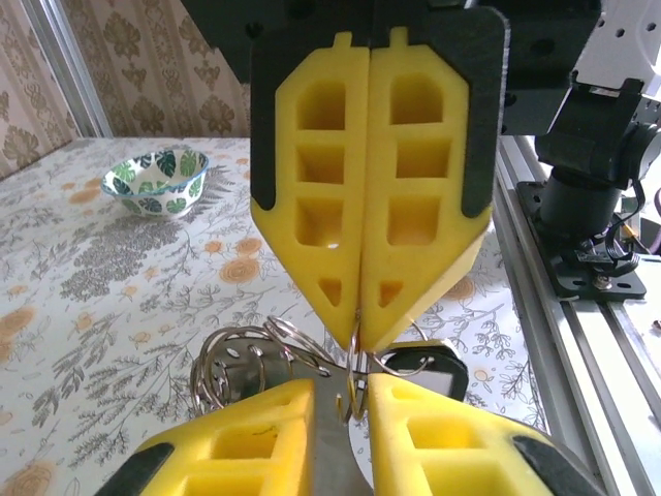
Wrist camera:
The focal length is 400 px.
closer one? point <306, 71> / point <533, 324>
Point <306, 71>.
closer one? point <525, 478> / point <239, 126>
Point <525, 478>.
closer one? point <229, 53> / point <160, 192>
Point <229, 53>.
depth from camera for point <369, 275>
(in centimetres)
8.2 cm.
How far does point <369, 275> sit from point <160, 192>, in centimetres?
40.3 cm.
